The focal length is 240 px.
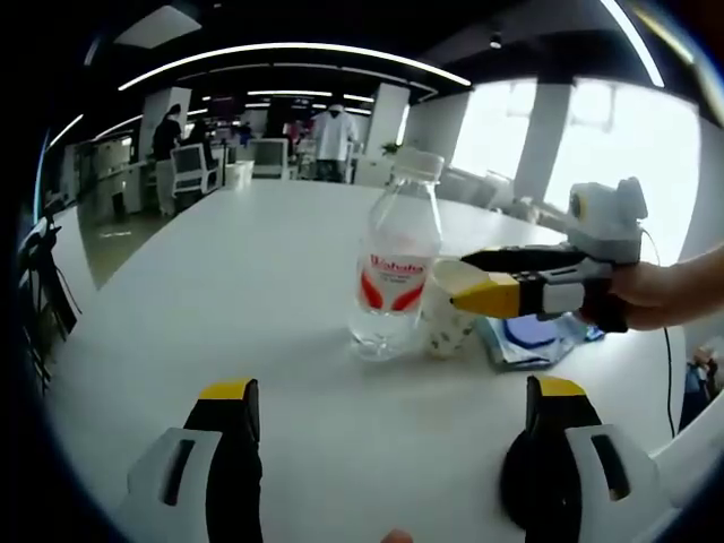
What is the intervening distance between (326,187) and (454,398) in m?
0.800

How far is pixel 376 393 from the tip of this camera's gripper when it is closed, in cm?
7.4

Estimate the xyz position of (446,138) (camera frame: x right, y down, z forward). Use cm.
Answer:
(122.6, -284.6, 415.0)

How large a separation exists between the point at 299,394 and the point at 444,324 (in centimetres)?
13.7

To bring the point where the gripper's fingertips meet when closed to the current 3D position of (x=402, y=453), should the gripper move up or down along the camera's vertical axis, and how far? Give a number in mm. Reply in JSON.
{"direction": "down", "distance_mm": 75}

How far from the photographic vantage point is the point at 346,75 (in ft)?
12.060

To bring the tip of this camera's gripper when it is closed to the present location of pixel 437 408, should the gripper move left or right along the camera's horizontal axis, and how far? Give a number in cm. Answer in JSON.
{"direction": "right", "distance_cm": 4.6}

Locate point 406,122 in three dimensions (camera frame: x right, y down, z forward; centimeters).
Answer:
(54.9, -409.2, 530.2)

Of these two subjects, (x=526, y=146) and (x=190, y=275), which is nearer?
(x=190, y=275)

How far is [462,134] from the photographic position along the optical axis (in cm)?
369.2

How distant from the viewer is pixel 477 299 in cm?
15.6

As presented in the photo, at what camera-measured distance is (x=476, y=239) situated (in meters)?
0.610

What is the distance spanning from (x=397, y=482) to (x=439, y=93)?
593.2 cm

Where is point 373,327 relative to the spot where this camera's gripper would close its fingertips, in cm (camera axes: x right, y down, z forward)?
(-0.7, -1.2, 6.6)

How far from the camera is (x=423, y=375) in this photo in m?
0.210

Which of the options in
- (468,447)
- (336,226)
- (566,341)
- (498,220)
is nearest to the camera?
(468,447)

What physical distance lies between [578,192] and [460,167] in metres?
4.352

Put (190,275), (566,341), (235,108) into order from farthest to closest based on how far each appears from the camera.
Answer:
(235,108) → (566,341) → (190,275)

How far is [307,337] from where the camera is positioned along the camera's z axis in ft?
0.722

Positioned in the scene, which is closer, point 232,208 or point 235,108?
point 232,208

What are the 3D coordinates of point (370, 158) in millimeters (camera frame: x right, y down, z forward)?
(-198, -1574, 2859)

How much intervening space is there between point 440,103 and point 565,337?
565.5 cm

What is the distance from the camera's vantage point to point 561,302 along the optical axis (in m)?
0.138

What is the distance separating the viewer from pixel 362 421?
159mm

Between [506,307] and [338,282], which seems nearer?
[506,307]

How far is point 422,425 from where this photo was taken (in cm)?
16.3
